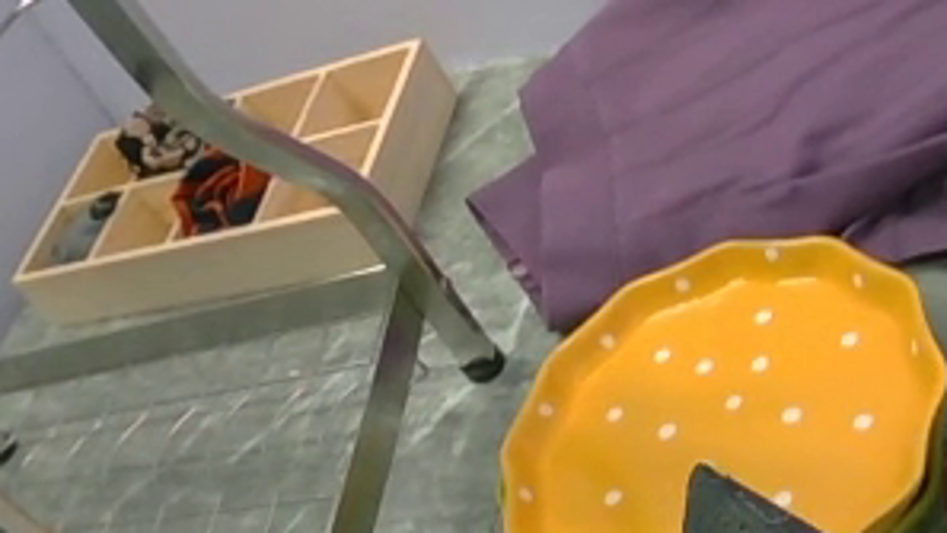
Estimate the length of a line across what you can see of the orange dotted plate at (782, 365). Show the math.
Actual size ≈ 19.2 cm
Opposite edges: (504, 523), (928, 333)
Size in pixels = √((928 − 504)² + (523 − 333)²) = 465 px
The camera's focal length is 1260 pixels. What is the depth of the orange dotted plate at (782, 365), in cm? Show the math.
Depth = focal length × actual size / size in pixels = 1260 × 19.2 / 465 = 52.0 cm
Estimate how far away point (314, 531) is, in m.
0.665
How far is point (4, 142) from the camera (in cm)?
104.7
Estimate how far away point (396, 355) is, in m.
0.592
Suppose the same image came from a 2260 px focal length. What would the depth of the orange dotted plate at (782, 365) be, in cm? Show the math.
Depth = focal length × actual size / size in pixels = 2260 × 19.2 / 465 = 93.3 cm
